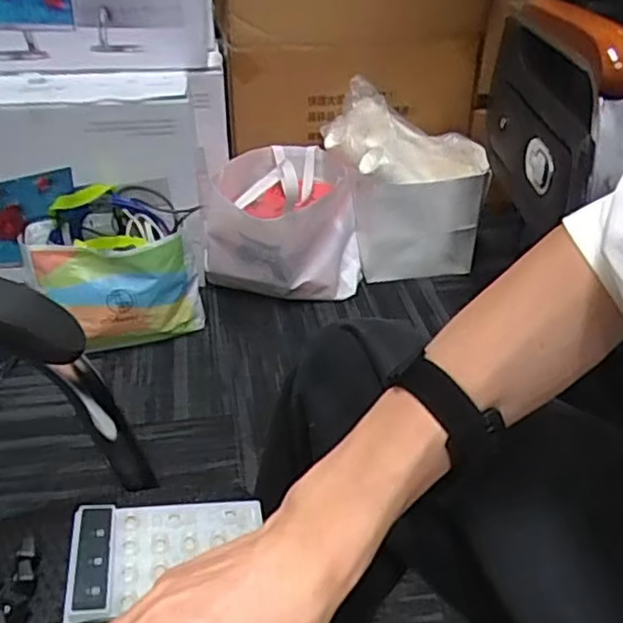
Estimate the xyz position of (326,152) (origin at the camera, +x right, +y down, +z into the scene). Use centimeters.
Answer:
(3.4, -35.5, 147.8)

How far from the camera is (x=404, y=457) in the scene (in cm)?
34.2

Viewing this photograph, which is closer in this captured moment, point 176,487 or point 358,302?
point 176,487

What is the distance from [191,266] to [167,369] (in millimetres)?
285

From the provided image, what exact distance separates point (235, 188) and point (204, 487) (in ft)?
2.388

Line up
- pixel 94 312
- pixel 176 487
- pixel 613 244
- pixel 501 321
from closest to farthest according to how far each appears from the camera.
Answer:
pixel 613 244 → pixel 501 321 → pixel 176 487 → pixel 94 312

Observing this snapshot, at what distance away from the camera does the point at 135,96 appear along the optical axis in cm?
128.7

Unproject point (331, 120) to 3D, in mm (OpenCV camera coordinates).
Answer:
(48, -462, 1604)

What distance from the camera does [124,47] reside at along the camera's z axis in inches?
52.39

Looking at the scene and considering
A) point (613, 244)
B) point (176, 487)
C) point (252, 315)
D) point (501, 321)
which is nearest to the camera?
point (613, 244)

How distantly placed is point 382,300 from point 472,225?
27.1 centimetres

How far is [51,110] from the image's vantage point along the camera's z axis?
1.206 m

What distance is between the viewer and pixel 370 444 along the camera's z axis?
1.180 feet

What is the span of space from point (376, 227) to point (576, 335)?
118.1 cm

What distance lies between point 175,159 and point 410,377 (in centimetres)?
118.8

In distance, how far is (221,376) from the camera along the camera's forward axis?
1.309 metres

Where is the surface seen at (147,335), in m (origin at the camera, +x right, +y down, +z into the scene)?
(-0.337, 0.049, 1.361)

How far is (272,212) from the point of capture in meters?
1.479

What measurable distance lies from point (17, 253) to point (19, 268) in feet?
0.172

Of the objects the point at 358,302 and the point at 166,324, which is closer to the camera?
the point at 166,324

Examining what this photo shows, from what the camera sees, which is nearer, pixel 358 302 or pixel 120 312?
pixel 120 312

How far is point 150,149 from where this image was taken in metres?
1.371

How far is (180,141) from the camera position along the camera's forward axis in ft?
4.565
